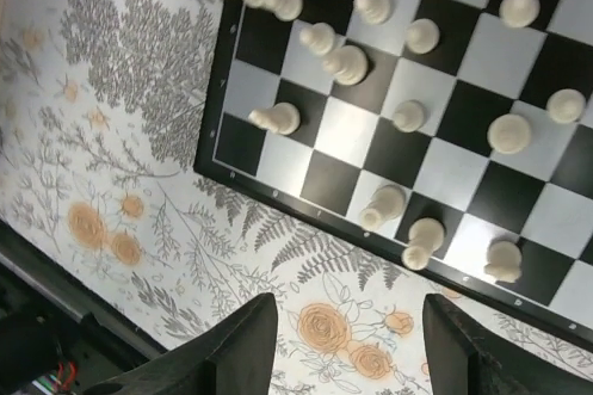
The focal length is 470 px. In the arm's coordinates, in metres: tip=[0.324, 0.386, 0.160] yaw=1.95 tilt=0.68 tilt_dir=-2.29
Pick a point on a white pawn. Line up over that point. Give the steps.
White pawn: at (425, 233)
Where the gripper would land: (424, 225)
Error right in the picture: about 0.001 m
Error up in the picture: about -0.005 m
Picture right, in the arm's axes = (cos(yaw), sin(yaw)) = (cos(1.95), sin(1.95)) = (-0.370, 0.929)
Picture up, in the arm's axes = (-sin(yaw), cos(yaw)) = (-0.929, -0.370)
Move = error right * picture right + error up * picture up = 0.001 * (-0.370, 0.929) + (-0.005) * (-0.929, -0.370) = (0.004, 0.003) m
New position = tip + move = (0.324, 0.386) + (0.004, 0.003) = (0.328, 0.389) m
Length of the move = sqrt(0.004^2 + 0.003^2) = 0.005 m
Lined up before moving (within 0.02 m)? 0.005 < 0.02, so yes
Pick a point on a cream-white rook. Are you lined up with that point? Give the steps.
Cream-white rook: at (385, 207)
Where the gripper would land: (424, 225)
Error right in the picture: about -0.022 m
Error up in the picture: about 0.009 m
Picture right, in the arm's axes = (cos(yaw), sin(yaw)) = (cos(1.95), sin(1.95)) = (-0.370, 0.929)
Picture up, in the arm's axes = (-sin(yaw), cos(yaw)) = (-0.929, -0.370)
Move = error right * picture right + error up * picture up = -0.022 * (-0.370, 0.929) + 0.009 * (-0.929, -0.370) = (0.000, -0.024) m
New position = tip + move = (0.324, 0.386) + (0.000, -0.024) = (0.324, 0.362) m
Length of the move = sqrt(0.000^2 + (-0.024)^2) = 0.024 m
Lined up (within 0.02 m)? 0.024 >= 0.02, so no
